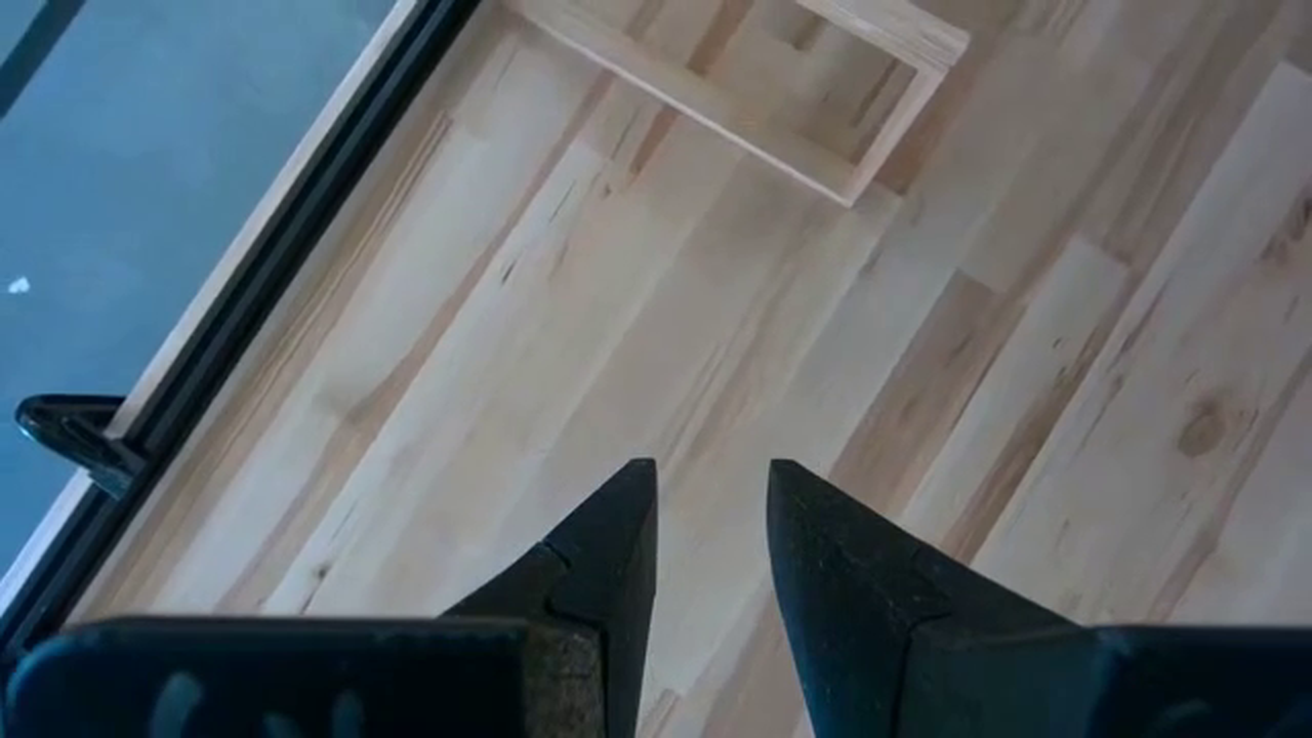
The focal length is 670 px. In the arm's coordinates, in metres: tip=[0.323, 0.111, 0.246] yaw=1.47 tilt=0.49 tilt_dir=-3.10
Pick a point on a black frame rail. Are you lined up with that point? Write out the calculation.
Black frame rail: pixel (85, 542)
Spot straight below the gripper: (719, 474)
Error right in the picture ≈ -0.354 m
Error up in the picture ≈ -0.037 m
Picture right, in the arm's axes = (cos(yaw), sin(yaw)) = (cos(1.47), sin(1.47)) = (0.101, 0.995)
Picture up, in the arm's axes = (-sin(yaw), cos(yaw)) = (-0.995, 0.101)
Move = error right * picture right + error up * picture up = -0.354 * (0.101, 0.995) + (-0.037) * (-0.995, 0.101) = (0.001, -0.356) m
New position = tip + move = (0.323, 0.111) + (0.001, -0.356) = (0.324, -0.245) m
Length of the move = sqrt(0.001^2 + (-0.356)^2) = 0.356 m
Lined up (within 0.02 m)? 0.356 >= 0.02, so no
